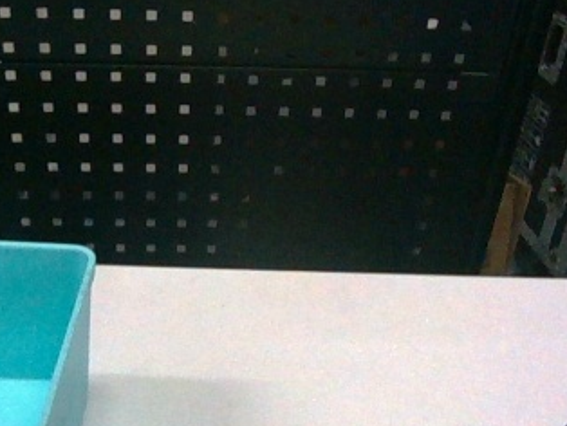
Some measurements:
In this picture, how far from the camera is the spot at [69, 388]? Approximately 35.4 cm
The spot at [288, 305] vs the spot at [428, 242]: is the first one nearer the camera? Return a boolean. True
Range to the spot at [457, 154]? Approximately 85.3 cm
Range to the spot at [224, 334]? Approximately 50.0 cm
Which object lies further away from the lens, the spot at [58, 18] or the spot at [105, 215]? The spot at [105, 215]
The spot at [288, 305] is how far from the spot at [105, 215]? Approximately 37.3 cm
